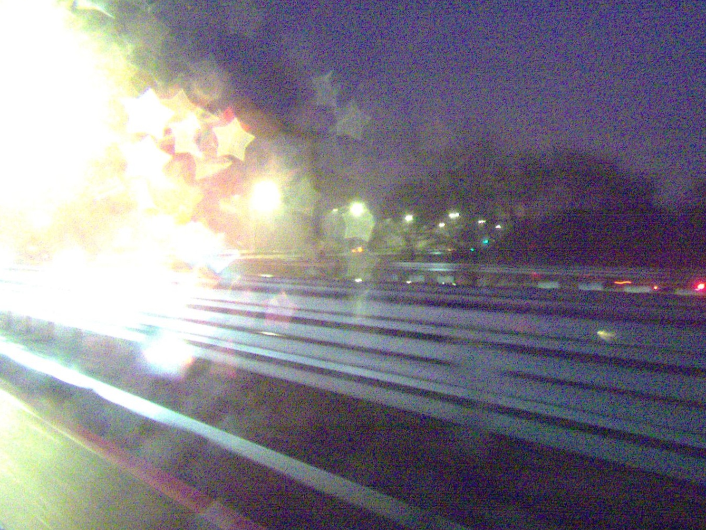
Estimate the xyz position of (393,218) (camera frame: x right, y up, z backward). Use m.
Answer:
(4.61, 5.07, -59.13)

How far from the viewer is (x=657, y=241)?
101 ft

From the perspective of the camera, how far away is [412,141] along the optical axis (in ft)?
102

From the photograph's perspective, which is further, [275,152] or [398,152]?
[398,152]

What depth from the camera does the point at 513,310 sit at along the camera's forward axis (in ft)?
35.7

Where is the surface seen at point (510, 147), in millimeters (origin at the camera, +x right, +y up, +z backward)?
(9416, 6792, -30605)

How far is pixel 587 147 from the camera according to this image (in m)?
31.8

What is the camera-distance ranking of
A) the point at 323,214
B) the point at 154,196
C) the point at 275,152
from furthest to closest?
the point at 154,196
the point at 323,214
the point at 275,152

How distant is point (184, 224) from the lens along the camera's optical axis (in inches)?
1647

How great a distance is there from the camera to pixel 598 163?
28.9 meters

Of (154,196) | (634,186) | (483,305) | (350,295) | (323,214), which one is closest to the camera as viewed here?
(483,305)

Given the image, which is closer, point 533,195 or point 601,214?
point 601,214

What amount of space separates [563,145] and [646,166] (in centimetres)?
499

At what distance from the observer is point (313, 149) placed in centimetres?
2598

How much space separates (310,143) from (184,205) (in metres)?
19.0

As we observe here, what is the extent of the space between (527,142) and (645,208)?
26.9ft

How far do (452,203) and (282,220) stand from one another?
468 inches

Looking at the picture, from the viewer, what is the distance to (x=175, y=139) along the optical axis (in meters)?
20.4

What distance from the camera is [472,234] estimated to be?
1265 inches

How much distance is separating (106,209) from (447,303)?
263ft

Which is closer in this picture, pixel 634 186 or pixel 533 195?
pixel 634 186

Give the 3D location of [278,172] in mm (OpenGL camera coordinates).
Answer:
(-3280, 3971, -23547)

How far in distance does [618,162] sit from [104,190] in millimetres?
74419
